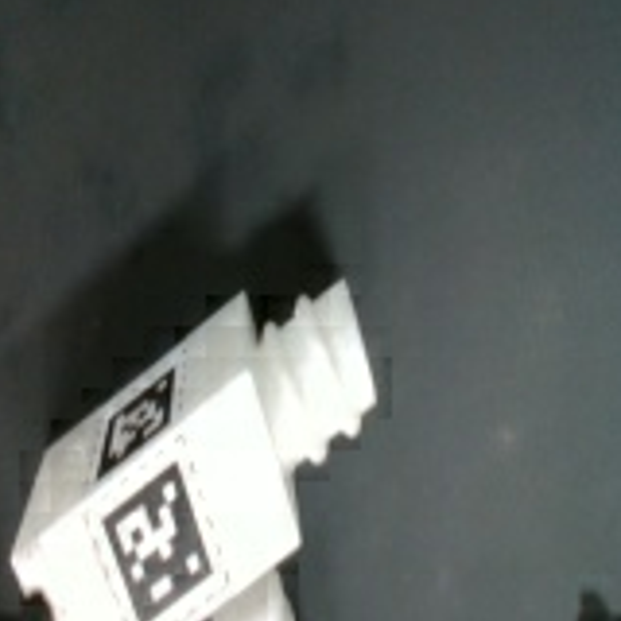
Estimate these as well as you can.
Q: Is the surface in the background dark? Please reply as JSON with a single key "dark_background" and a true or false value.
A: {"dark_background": true}
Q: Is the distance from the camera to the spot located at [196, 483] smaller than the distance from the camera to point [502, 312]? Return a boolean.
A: True
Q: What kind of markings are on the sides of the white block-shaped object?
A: It has black square markers with white pixel-like patterns, each surrounded by a dashed outline.
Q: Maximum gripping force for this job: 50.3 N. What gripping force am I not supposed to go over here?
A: The maximum gripping force for this job is 50.3 N.
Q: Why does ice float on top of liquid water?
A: Ice floats because water expands as it freezes, making ice less dense than liquid water.
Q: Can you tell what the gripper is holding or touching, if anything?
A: No gripper fingers can be clearly made out in this view, so I can't see it holding or touching anything.
